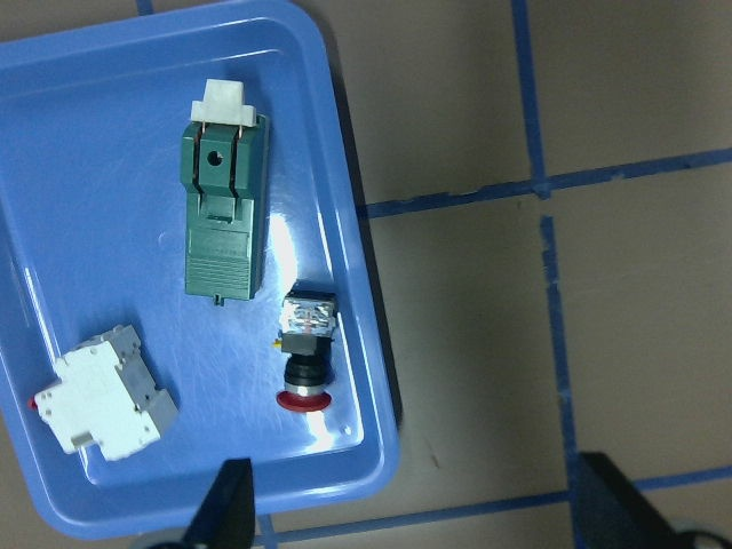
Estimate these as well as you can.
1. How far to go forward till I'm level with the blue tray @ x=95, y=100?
0.20 meters
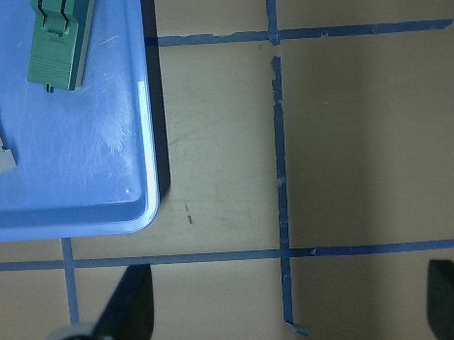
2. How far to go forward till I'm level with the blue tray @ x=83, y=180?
0.32 meters
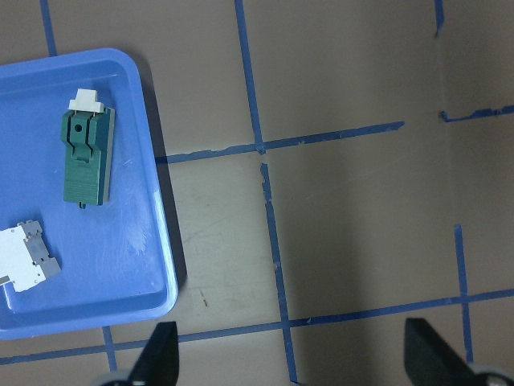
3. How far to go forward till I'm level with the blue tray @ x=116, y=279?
0.32 meters
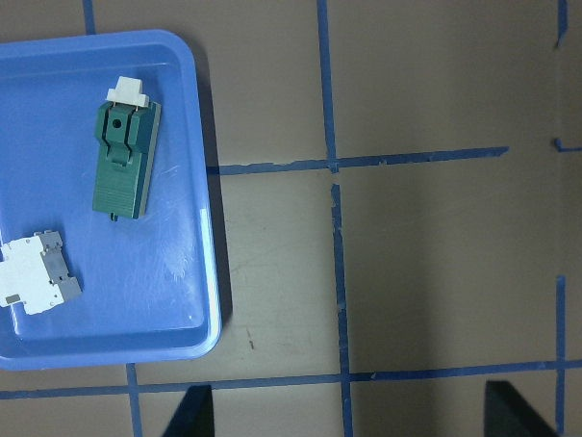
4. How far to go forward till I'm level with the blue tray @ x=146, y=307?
0.32 meters
